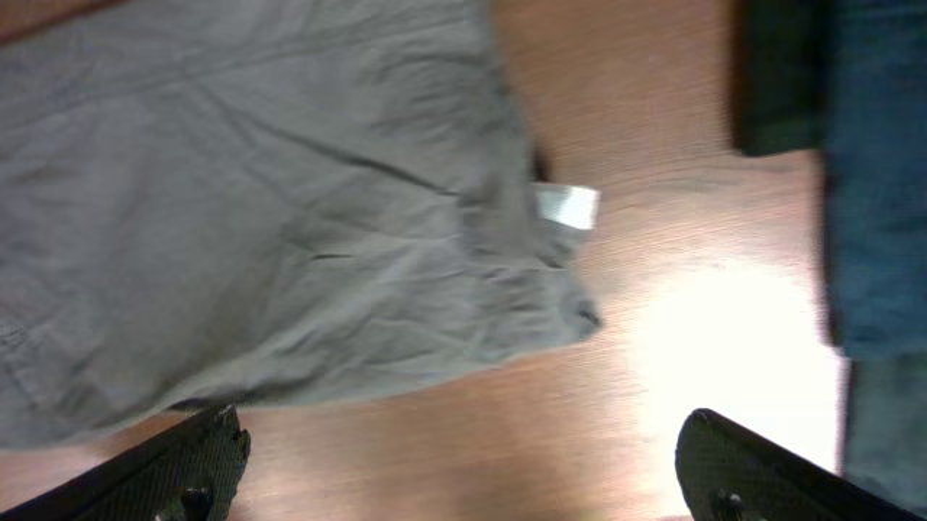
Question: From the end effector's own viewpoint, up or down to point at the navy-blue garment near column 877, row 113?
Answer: up

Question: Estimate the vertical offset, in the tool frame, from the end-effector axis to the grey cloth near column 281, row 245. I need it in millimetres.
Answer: down: 61

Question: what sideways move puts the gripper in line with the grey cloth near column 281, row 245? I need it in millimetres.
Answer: left: 130

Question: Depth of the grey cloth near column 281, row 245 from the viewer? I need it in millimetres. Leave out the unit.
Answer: 340

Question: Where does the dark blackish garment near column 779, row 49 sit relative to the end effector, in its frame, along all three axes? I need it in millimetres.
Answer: right: 197; up: 69; forward: 246

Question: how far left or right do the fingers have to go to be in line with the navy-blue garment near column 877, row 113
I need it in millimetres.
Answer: right: 257

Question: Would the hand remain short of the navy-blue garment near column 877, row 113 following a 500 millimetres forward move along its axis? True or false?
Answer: false

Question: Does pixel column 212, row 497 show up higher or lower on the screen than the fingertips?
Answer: lower

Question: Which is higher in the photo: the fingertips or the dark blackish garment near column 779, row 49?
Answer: the dark blackish garment near column 779, row 49

